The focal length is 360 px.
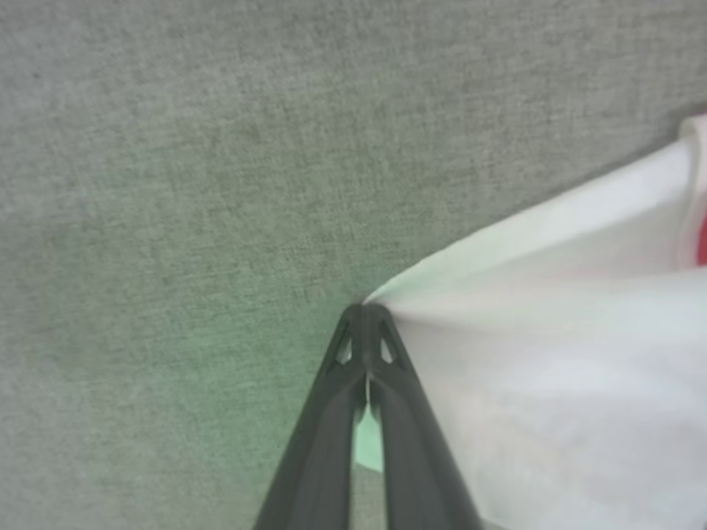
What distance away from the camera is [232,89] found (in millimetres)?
96

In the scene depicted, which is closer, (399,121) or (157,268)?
(399,121)

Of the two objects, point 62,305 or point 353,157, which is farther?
point 62,305

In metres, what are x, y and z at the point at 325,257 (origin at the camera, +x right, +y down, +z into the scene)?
(-0.008, -0.002, 0.104)

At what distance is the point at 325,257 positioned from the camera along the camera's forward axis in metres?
0.104

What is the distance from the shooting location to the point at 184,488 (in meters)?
0.136

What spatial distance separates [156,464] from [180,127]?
4.68 inches

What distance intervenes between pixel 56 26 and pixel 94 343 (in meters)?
0.097

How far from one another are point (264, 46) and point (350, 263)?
0.201 feet

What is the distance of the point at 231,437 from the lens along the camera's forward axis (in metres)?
0.127

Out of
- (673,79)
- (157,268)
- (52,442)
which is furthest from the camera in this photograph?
(52,442)

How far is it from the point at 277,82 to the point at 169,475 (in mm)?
140

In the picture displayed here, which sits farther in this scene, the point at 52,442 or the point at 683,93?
the point at 52,442

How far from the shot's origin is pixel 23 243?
119 millimetres

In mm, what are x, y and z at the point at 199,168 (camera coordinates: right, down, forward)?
(-43, -27, 102)

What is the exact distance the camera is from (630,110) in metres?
0.085

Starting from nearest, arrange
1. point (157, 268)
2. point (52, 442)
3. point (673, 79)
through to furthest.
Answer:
point (673, 79), point (157, 268), point (52, 442)

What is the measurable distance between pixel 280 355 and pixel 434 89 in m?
0.088

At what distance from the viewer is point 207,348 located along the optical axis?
0.117 metres

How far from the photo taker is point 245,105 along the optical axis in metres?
0.096

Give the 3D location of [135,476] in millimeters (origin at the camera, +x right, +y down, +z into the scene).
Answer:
(-82, 79, 138)

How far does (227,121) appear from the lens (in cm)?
9.8

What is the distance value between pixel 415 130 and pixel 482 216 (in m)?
0.029
